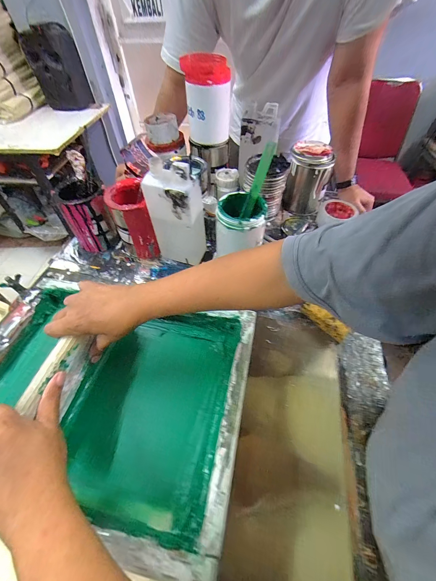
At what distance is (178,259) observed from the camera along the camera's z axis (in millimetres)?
575

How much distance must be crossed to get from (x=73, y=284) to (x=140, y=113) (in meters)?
1.874

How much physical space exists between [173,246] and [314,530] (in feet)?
1.998

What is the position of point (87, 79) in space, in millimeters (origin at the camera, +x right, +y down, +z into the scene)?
(-792, -1279, 1467)

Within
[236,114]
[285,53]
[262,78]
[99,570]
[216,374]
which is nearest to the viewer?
[99,570]

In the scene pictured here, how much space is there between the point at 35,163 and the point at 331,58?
1.452 meters

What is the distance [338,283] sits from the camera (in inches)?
10.22

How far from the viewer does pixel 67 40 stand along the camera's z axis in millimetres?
1310

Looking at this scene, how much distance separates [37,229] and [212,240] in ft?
4.915

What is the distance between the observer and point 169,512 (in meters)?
0.327

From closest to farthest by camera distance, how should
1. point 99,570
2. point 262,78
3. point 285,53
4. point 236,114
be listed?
1. point 99,570
2. point 285,53
3. point 262,78
4. point 236,114

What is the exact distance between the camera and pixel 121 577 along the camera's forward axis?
8.62 inches

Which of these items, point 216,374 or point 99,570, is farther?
point 216,374

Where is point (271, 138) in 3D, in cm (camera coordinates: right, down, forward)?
(13.9, -39.6, 62.8)

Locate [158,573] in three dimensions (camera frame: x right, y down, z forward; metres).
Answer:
(-0.063, 0.303, 0.272)

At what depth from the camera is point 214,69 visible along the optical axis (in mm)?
506

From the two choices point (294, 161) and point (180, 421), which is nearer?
point (180, 421)

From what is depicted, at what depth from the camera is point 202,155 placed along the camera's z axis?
2.124 ft

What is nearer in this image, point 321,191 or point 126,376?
point 126,376

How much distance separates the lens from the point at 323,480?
0.503 metres

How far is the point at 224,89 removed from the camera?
53.3cm

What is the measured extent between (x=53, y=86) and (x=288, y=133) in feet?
4.973

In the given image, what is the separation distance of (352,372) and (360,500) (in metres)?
0.178
